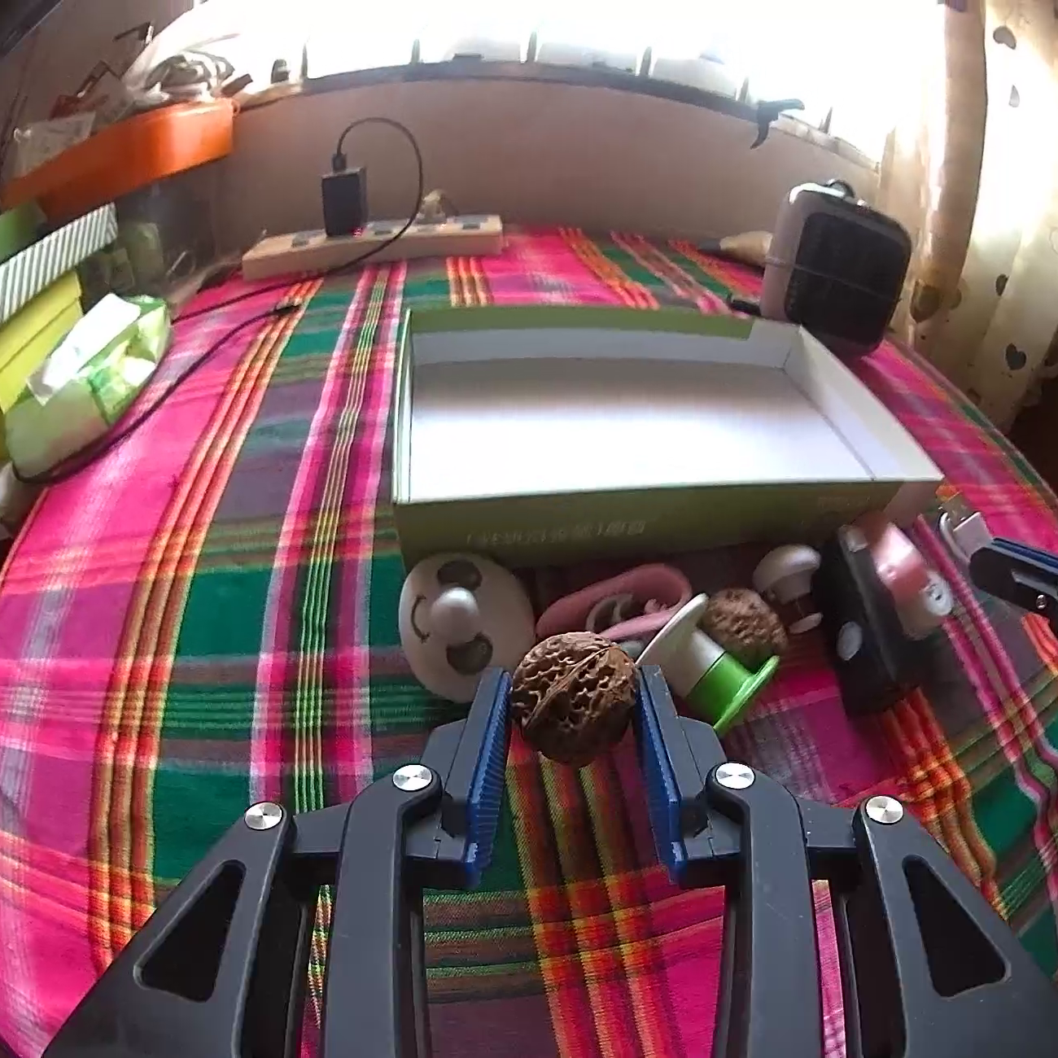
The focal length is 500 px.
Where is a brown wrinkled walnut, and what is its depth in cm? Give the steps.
Location: (571, 688)
Edges: (528, 740), (620, 648)
Size in pixels = √((620 − 528)² + (740 − 648)²) = 130 px
Real size ≈ 2.9 cm
Depth = focal length × real size / size in pixels = 500 × 2.9 / 130 = 11.2 cm
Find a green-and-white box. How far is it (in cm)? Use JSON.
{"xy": [549, 431], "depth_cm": 22.2}
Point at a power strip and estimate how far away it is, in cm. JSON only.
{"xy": [458, 237], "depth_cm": 38.1}
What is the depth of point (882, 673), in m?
0.131
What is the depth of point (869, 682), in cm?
13.6
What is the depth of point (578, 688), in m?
0.104
